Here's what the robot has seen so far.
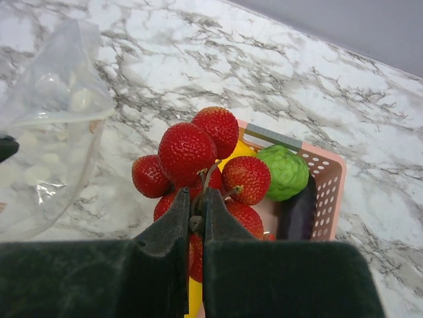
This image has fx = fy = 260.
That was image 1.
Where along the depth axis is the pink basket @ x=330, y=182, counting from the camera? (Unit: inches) 14.3
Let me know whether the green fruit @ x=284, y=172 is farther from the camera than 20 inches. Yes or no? No.
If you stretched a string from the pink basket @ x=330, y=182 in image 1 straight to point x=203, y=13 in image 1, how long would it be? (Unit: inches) 17.2
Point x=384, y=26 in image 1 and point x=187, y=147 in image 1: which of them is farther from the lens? point x=384, y=26 in image 1
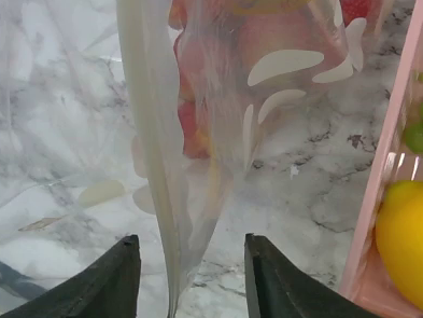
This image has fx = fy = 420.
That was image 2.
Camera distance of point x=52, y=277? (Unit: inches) 14.8
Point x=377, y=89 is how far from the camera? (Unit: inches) 11.2
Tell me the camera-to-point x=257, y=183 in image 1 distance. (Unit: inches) 7.0
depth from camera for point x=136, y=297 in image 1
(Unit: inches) 1.9
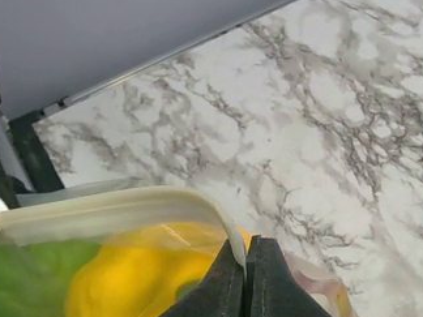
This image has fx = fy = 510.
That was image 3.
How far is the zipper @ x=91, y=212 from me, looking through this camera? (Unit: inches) 6.7
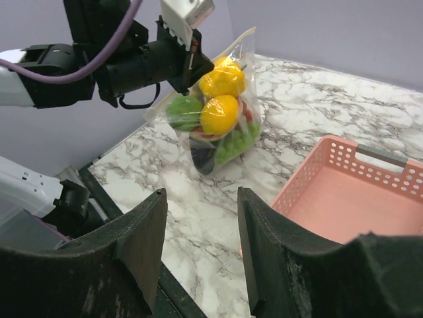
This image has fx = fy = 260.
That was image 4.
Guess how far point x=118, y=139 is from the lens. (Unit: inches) 33.9
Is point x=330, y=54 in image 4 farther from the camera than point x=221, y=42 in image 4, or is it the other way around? point x=221, y=42 in image 4
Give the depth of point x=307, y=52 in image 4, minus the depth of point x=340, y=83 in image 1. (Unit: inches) 12.1
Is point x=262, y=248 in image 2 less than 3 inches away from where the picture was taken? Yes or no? No.
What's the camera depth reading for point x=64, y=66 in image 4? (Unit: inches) 11.8
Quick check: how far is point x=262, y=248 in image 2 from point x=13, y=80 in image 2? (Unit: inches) 14.5
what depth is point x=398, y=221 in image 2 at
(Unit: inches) 8.6
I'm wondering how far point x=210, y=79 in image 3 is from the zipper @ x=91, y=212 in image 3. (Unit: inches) 22.6
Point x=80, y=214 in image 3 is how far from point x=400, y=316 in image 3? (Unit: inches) 15.4
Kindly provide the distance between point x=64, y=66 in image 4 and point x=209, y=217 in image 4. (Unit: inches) 14.8
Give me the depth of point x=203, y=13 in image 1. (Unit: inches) 21.8
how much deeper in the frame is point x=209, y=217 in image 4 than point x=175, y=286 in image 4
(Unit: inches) 2.9
